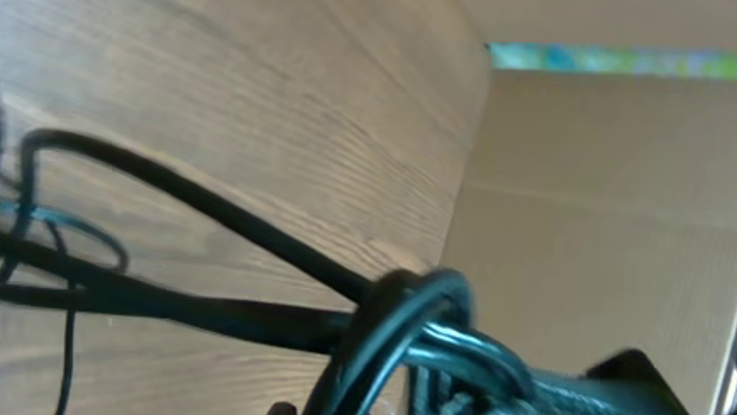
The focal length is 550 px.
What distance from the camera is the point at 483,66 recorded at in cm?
96.2

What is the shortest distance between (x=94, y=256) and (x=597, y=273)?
0.706 metres

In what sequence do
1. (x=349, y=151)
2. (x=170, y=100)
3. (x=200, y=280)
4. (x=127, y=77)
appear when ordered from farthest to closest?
(x=349, y=151), (x=200, y=280), (x=170, y=100), (x=127, y=77)

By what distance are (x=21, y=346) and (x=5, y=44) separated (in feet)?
0.658

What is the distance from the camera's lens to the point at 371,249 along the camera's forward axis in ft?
2.474

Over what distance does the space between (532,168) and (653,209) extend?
0.189 m

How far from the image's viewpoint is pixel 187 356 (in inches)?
19.54

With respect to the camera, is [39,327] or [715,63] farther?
[715,63]

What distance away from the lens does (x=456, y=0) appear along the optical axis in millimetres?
830

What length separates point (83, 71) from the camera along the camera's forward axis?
37.0 centimetres

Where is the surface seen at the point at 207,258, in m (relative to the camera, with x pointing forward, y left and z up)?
(0.497, 0.149, -0.047)

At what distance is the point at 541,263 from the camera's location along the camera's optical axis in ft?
2.899

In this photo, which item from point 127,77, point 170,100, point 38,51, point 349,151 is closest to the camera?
point 38,51

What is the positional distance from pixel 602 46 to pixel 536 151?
18.2 cm

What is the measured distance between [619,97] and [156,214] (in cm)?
74.6

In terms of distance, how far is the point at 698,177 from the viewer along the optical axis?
812 millimetres

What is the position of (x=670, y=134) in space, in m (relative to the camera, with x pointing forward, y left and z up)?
(0.845, -0.442, 0.106)

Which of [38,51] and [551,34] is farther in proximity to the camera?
[551,34]

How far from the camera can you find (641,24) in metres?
0.789

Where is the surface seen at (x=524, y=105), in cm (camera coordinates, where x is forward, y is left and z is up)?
(96.9, -26.3, 17.2)

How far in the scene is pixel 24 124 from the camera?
13.48 inches

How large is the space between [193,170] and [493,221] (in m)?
0.594
